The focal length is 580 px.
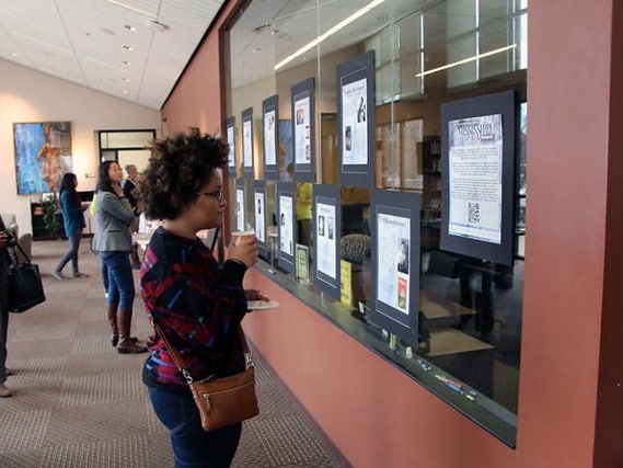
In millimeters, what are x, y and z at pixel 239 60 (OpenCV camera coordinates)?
(-600, -1436, 4834)

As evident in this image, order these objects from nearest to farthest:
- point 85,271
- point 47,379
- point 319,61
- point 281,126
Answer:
point 319,61, point 281,126, point 47,379, point 85,271

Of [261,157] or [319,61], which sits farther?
[261,157]

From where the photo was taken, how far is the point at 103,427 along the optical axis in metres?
3.31

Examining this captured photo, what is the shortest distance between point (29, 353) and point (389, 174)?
375 centimetres

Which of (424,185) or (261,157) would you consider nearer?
(424,185)

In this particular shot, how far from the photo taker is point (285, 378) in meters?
3.69

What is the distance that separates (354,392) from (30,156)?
1234 centimetres

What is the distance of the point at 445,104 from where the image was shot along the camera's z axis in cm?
182

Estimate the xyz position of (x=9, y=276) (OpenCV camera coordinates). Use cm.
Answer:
(-195, 28, 372)

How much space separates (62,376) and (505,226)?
3.64 metres

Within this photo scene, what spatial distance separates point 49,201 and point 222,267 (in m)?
11.6

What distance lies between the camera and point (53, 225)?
39.0 ft

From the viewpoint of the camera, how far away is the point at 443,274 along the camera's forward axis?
2.30 m

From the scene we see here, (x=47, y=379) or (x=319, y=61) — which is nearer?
(x=319, y=61)

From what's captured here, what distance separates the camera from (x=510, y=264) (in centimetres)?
154

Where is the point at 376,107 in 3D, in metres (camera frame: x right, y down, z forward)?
(0.25, -0.49, 2.26)

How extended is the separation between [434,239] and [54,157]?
1276cm

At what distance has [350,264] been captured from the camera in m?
2.61

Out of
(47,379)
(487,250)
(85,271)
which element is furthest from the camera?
(85,271)

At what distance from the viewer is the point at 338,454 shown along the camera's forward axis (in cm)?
278

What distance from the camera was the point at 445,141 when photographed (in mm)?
1795

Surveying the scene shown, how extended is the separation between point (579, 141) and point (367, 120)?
1.15m
